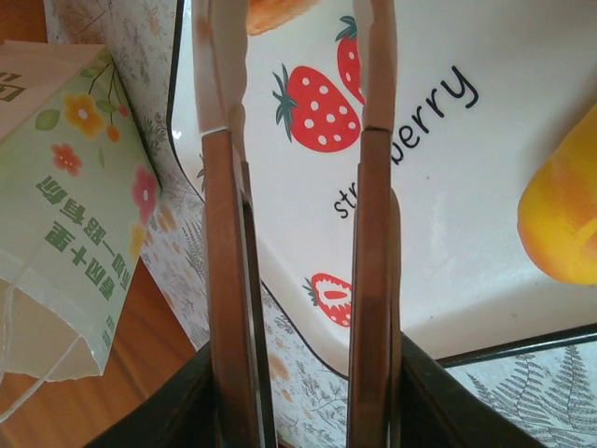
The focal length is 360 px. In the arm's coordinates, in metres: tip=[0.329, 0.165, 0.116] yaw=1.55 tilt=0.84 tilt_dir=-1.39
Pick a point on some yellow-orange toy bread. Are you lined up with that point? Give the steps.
Yellow-orange toy bread: at (560, 220)
Going straight down, the gripper lands at: (484, 205)
Offset right in the picture: about 0.031 m
Offset up in the picture: about 0.021 m (measured in the arm's xy plane; from this camera angle, the point appears below the landing spot)
Picture right, in the arm's axes = (cos(yaw), sin(yaw)) = (cos(1.55), sin(1.55)) = (0.021, 1.000)
Picture up, in the arm's axes = (-sin(yaw), cos(yaw)) = (-1.000, 0.021)
Move = offset right * picture right + offset up * picture up = 0.031 * (0.021, 1.000) + 0.021 * (-1.000, 0.021) = (-0.020, 0.031) m
Target = tip + move = (0.329, 0.165) + (-0.020, 0.031) = (0.309, 0.196) m
Length of the move = sqrt((-0.020)^2 + 0.031^2) = 0.037 m
Lined up (within 0.02 m)? 0.037 >= 0.02, so no
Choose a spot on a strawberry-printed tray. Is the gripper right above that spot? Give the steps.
Strawberry-printed tray: at (485, 141)
Going straight down, the gripper lands at: (484, 205)
Offset right in the picture: about -0.007 m
Offset up in the picture: about 0.026 m
Picture right, in the arm's axes = (cos(yaw), sin(yaw)) = (cos(1.55), sin(1.55)) = (0.021, 1.000)
Picture up, in the arm's axes = (-sin(yaw), cos(yaw)) = (-1.000, 0.021)
Move = offset right * picture right + offset up * picture up = -0.007 * (0.021, 1.000) + 0.026 * (-1.000, 0.021) = (-0.026, -0.006) m
Target = tip + move = (0.329, 0.165) + (-0.026, -0.006) = (0.303, 0.159) m
Length of the move = sqrt((-0.026)^2 + (-0.006)^2) = 0.027 m
Lined up (within 0.02 m)? 0.027 >= 0.02, so no
